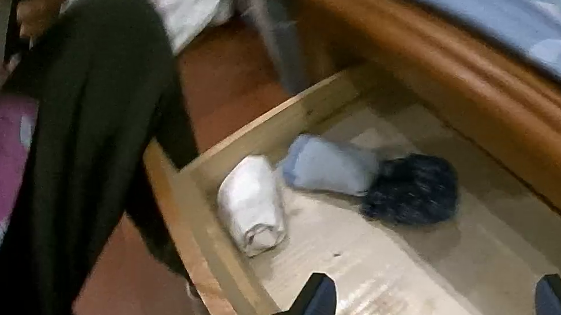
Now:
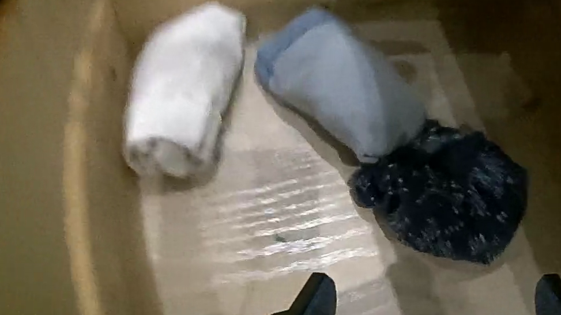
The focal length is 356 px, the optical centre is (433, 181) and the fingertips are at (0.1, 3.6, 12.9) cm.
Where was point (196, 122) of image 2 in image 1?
[269, 213]
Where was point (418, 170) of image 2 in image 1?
[386, 185]
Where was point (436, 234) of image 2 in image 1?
[408, 210]
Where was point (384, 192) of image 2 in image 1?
[376, 203]
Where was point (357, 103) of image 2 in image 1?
[342, 170]
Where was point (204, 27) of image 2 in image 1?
[250, 168]
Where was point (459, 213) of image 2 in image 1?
[415, 195]
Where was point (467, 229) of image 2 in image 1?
[424, 201]
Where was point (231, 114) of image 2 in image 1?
[283, 207]
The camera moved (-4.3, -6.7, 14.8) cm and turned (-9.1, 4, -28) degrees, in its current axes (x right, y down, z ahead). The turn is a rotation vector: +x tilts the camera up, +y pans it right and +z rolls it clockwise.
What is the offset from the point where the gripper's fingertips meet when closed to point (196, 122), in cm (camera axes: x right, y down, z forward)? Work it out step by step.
Match in image 1: (269, 213)
Lens distortion: too large to triangulate
Estimated depth ≈ 13.9 cm
Right of the camera ≈ -11.2 cm
Down from the camera ≈ -2.8 cm
Offset = (right, down, depth) - fingertips = (-11.2, -2.8, 13.9) - (0.1, 3.6, 12.9) = (-11.3, -6.4, 1.0) cm
Between the fingers? no
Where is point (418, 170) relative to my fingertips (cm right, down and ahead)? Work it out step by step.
Match in image 1: (386, 185)
Lens distortion: small
With the camera's turn undone = (386, 185) rotated by (9.1, -4, 28) degrees = (378, 101)
Shift in y = 101 - 170 = -69 px
Pixels from centre = 101 - 181 = -80 px
Depth = (focal length · move down - pixels from centre · move ahead) / shift = (356 · (-6.7) - (-80) · 14.8) / (-69) = (-2385.2 - (-1184)) / (-69) = -1201.2 / (-69) = 17.4 cm
Right of the camera = (x - centre x) · depth / focal length = (418 - 433) · 17.4 / 356 = -0.7 cm
Down from the camera = (y - centre y) · depth / focal length = (170 - 181) · 17.4 / 356 = -0.5 cm
Offset = (right, down, depth) - fingertips = (-0.7, -0.5, 17.4) - (0.1, 3.6, 12.9) = (-0.8, -4.1, 4.5) cm
Between the fingers? no
